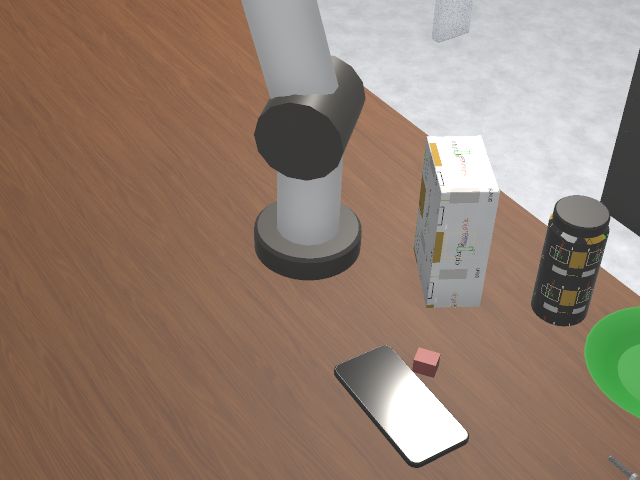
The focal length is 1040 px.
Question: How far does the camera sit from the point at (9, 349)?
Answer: 113.6 centimetres

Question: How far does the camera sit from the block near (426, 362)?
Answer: 111.4 centimetres

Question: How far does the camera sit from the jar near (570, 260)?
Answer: 112.0 centimetres

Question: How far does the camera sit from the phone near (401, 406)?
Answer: 108.0 centimetres

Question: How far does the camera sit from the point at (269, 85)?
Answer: 111.6 centimetres

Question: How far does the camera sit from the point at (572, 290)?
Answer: 114.6 centimetres

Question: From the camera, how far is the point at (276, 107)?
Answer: 109.8 centimetres

